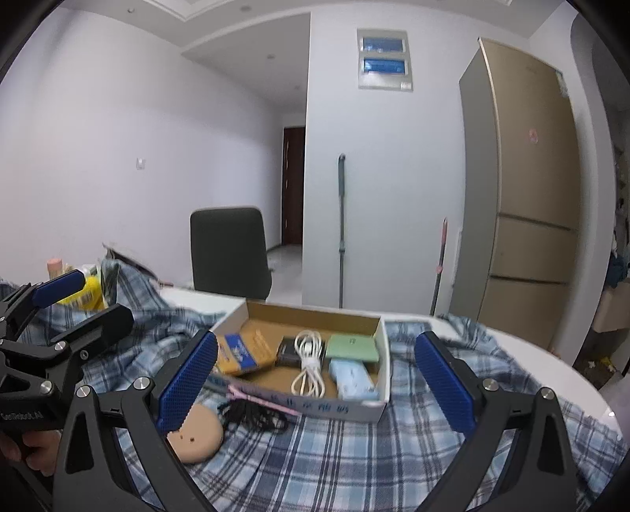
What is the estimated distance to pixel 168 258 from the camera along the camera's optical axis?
1891mm

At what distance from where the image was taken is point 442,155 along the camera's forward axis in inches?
44.55

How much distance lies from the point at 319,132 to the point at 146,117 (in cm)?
141.2

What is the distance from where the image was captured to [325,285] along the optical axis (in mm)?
1521

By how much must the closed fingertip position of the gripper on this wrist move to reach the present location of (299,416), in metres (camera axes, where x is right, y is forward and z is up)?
(-0.017, 0.102, -0.135)

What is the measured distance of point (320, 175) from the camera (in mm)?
1359

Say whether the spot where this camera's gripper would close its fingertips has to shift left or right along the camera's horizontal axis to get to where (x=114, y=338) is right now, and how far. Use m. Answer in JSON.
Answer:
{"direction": "left", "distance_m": 0.106}

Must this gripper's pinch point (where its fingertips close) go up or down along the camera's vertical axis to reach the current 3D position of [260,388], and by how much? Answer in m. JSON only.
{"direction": "down", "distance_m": 0.096}

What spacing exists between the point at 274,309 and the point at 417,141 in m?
1.254

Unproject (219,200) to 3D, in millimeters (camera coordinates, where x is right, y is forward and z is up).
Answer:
(-1072, 2541, 714)

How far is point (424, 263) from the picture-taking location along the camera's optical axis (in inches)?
51.94

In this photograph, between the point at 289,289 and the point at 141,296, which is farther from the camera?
the point at 289,289

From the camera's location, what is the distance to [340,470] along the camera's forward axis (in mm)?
163

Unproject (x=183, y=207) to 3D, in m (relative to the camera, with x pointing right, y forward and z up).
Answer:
(-1.228, 2.007, 0.522)

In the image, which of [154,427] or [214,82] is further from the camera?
[214,82]

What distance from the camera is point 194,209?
2169 mm

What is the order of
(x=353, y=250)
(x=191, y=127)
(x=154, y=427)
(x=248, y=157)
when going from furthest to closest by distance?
(x=248, y=157)
(x=191, y=127)
(x=353, y=250)
(x=154, y=427)

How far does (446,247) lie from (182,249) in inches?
85.97

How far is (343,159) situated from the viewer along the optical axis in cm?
129.2

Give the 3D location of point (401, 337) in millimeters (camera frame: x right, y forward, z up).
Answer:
(153, 387, -128)

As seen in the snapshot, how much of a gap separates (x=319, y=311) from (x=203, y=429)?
0.260 metres

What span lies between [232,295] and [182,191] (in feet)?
4.555

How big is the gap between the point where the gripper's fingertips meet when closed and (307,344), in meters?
0.204

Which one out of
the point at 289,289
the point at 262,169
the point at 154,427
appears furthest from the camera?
the point at 262,169

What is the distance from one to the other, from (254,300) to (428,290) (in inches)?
39.96

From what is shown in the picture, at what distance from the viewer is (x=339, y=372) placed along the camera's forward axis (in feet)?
0.874
